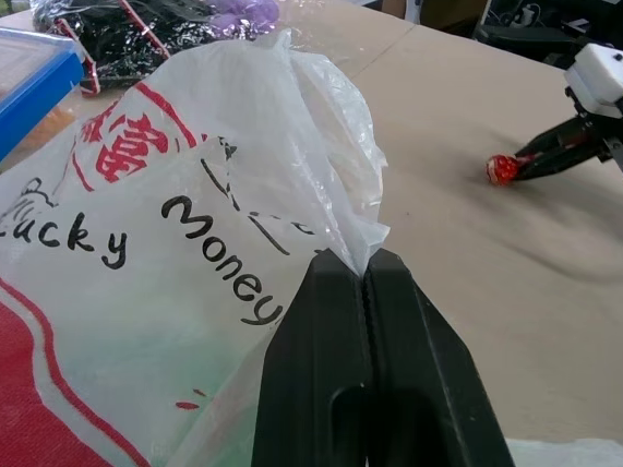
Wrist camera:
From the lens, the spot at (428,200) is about 31.4 centimeters away.
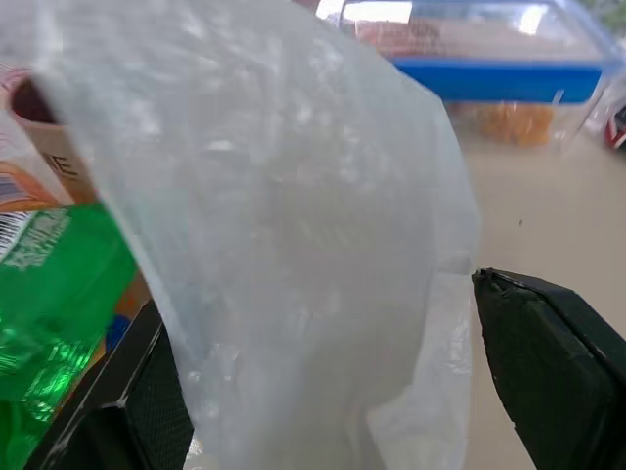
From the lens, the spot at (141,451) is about 6.2 centimeters away.
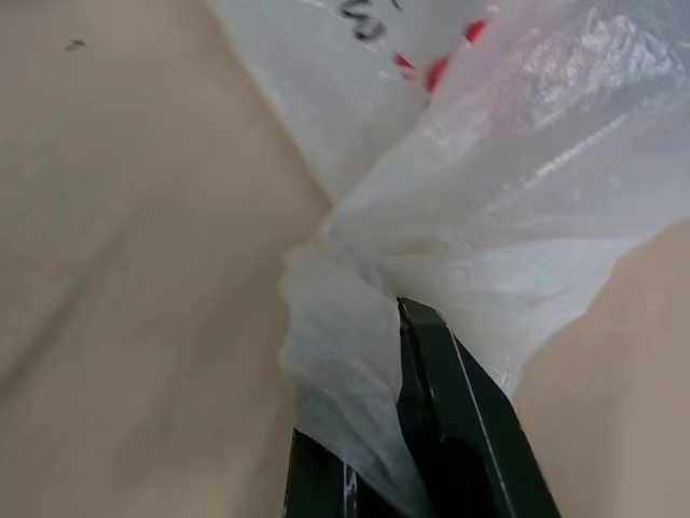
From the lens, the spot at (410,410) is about 6.4 centimeters away.
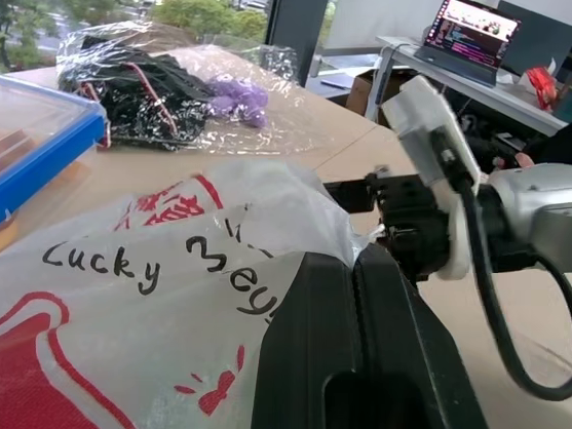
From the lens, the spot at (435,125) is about 16.6 centimeters away.
